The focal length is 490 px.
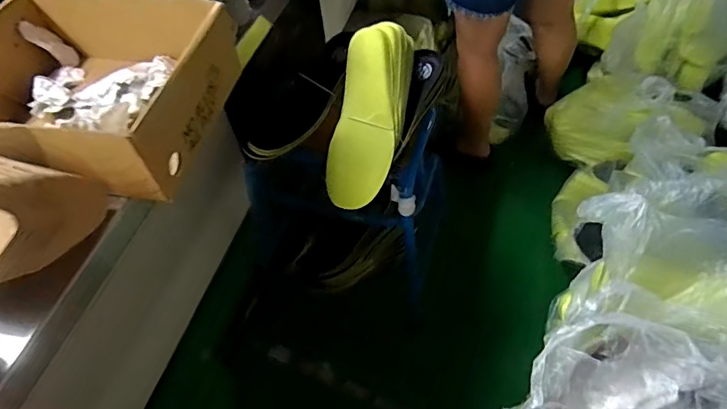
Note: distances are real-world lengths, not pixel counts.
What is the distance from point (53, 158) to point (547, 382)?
63.2 cm

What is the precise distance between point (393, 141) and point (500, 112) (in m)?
0.748

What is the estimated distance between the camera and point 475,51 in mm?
1185

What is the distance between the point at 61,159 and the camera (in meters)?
0.482

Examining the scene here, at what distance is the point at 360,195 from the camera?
29.64 inches

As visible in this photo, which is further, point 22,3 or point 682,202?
point 682,202

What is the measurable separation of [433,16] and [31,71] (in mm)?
1269

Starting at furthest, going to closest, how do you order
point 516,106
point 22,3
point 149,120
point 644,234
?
point 516,106 → point 644,234 → point 22,3 → point 149,120

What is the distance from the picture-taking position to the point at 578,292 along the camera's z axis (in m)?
0.962

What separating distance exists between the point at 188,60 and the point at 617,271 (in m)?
0.700

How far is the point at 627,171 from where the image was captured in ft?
3.431

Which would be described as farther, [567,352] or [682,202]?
[682,202]

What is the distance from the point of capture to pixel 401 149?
0.824m

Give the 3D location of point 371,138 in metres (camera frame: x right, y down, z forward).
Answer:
(0.012, -0.103, 0.765)

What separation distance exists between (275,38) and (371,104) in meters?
0.677

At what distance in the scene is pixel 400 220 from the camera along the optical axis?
893 mm

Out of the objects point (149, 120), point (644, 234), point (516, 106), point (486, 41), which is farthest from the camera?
point (516, 106)

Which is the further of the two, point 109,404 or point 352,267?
point 352,267

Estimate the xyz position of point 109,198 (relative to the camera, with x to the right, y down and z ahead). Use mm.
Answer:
(-256, -6, 497)

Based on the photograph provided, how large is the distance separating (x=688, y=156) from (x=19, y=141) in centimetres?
111.1

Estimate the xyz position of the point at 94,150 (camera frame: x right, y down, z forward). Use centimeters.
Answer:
(-25.3, -5.1, 46.2)

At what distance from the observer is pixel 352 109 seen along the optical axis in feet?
2.632

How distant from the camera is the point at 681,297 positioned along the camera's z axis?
79.4 cm
